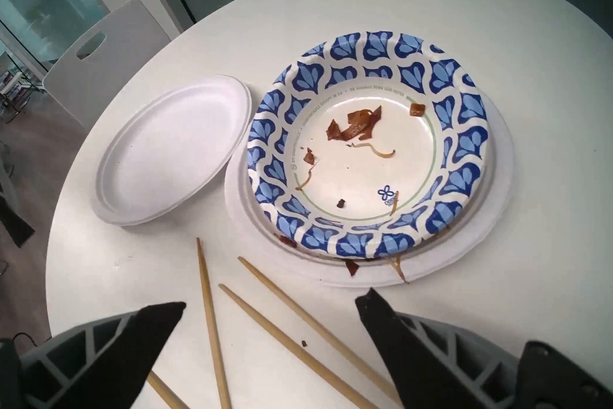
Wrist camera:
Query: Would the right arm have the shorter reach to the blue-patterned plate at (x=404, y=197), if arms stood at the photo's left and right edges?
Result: Yes
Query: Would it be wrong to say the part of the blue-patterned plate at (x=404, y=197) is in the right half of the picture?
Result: No
